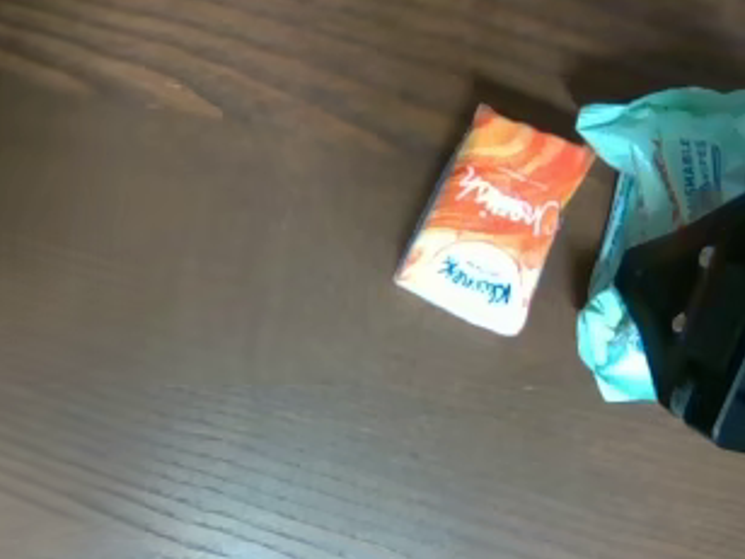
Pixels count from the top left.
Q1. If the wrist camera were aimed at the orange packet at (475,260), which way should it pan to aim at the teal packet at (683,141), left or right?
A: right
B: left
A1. A

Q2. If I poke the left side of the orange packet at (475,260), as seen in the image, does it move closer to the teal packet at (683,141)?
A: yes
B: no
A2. A

